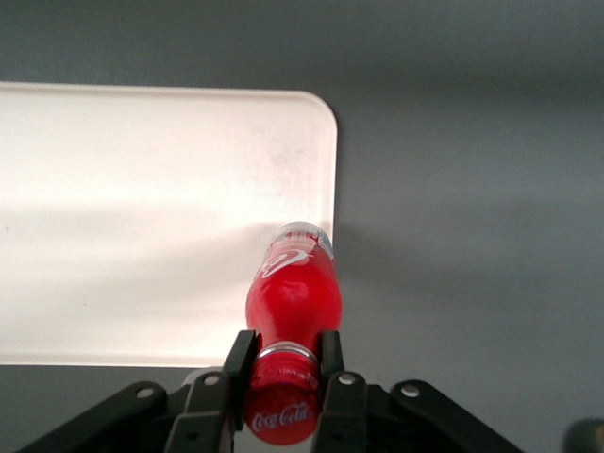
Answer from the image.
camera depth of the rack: Not in this picture.
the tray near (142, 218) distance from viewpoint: 0.340 m.
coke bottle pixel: (293, 293)
